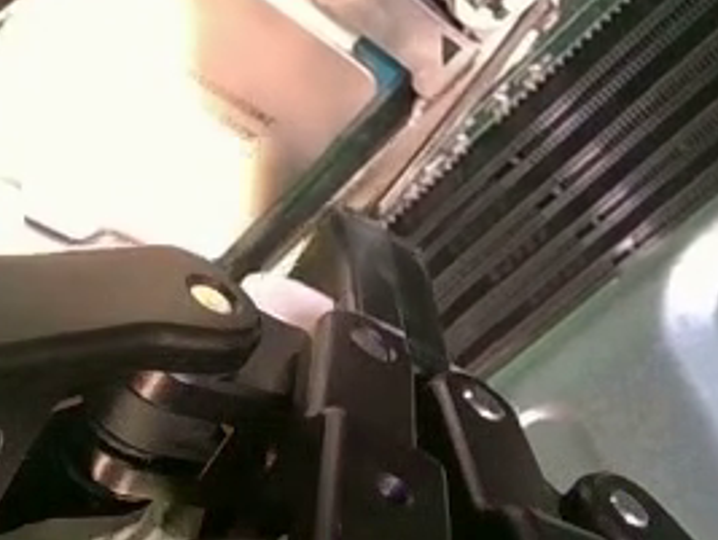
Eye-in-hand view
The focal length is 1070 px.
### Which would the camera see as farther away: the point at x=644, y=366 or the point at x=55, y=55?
The point at x=644, y=366.

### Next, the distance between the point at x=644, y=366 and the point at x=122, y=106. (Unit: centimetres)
Roughly 9.8 centimetres.

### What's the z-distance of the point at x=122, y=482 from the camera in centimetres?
Roughly 10.3 centimetres.

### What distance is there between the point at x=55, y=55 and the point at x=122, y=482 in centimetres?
Roughly 5.1 centimetres.

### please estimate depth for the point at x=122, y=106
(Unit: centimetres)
Roughly 12.9 centimetres.

